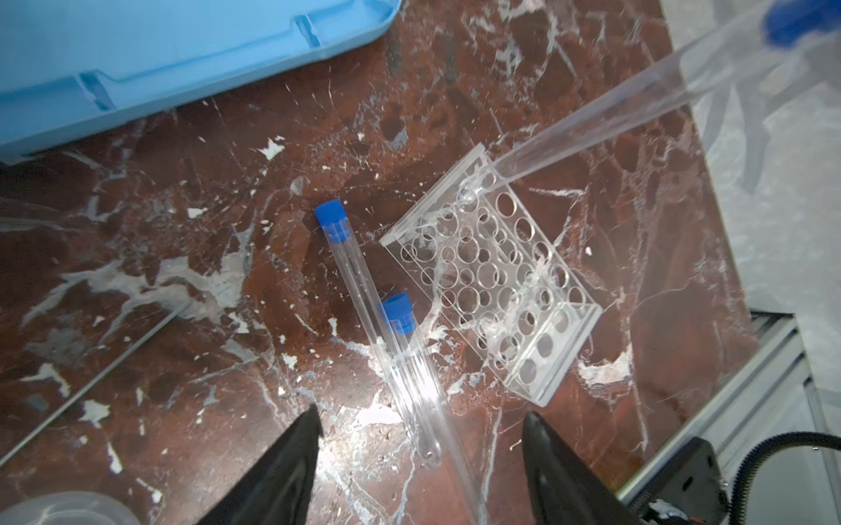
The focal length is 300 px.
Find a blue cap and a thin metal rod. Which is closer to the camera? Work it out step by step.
Blue cap: at (395, 305), depth ~ 17.2 cm
Thin metal rod: at (124, 356), depth ~ 13.6 cm
Compare the depths: 13.6 < 17.2
Answer: thin metal rod
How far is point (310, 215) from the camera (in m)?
0.171
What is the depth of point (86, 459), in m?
0.131
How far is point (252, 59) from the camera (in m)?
0.159
